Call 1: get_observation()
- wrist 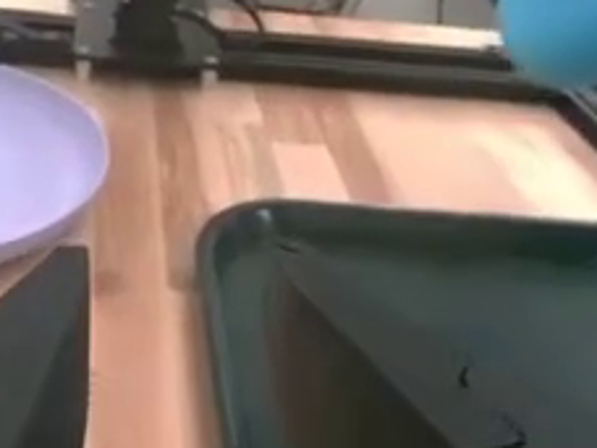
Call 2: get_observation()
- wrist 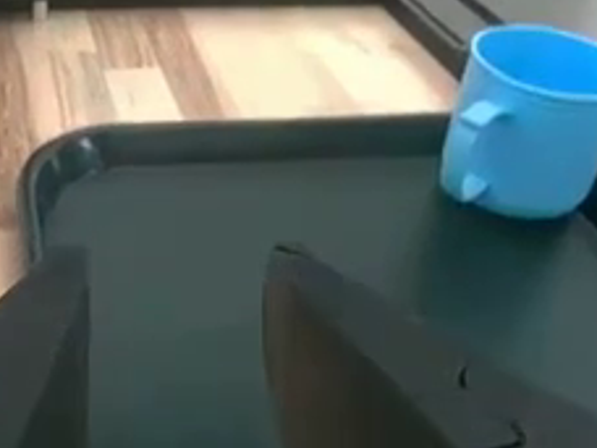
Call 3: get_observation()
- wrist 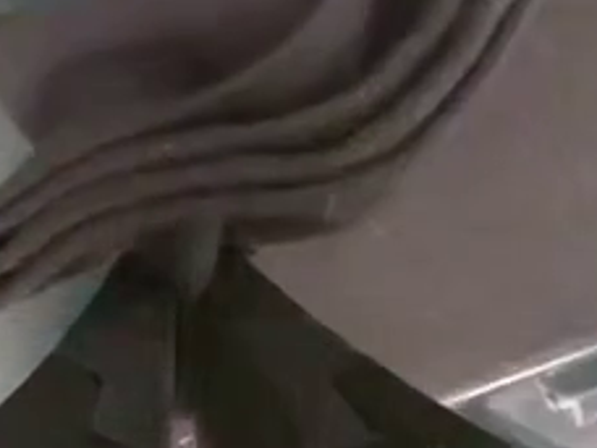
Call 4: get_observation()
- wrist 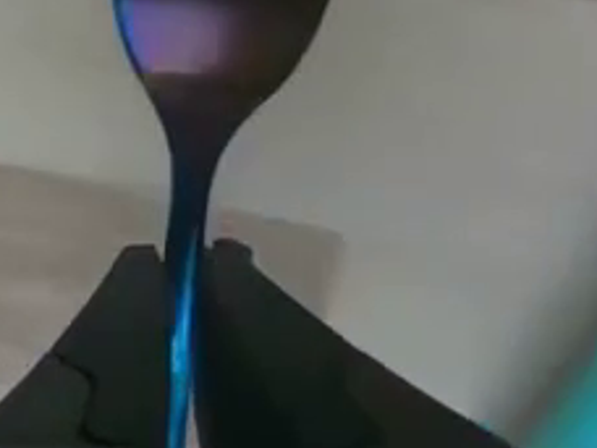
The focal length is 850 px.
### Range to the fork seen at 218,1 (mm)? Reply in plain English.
Somewhere near 102 mm.

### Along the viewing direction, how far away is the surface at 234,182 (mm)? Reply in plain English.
Estimated at 132 mm.

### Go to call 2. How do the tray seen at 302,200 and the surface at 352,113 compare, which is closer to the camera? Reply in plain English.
The tray seen at 302,200 sits closer.

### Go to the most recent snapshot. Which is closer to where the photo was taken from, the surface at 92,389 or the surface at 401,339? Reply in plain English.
Closer: the surface at 92,389

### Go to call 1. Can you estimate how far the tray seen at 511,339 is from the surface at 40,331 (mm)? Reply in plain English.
Best guess: 462 mm.

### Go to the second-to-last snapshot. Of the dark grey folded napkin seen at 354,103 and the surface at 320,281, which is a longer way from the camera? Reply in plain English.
The surface at 320,281, by depth.

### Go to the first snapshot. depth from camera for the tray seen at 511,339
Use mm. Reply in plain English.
It's roughly 516 mm from the lens.

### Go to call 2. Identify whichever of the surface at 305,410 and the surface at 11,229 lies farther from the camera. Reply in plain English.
Farther: the surface at 11,229

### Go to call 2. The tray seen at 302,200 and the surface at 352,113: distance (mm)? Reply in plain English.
I get 123 mm.

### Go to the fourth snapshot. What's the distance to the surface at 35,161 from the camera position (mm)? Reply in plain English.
That's 130 mm.

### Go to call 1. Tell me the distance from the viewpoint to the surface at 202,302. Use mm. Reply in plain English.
About 459 mm from the camera.

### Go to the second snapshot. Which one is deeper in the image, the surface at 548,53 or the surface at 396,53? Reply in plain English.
That would be the surface at 396,53.

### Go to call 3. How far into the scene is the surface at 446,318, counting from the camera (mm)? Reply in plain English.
Roughly 160 mm from the viewpoint.

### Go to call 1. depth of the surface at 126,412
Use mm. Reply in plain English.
Depth: 404 mm.

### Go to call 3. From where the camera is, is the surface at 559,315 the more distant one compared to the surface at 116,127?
Yes.

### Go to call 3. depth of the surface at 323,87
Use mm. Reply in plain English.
122 mm.

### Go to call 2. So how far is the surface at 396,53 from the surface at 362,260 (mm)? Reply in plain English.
I get 281 mm.

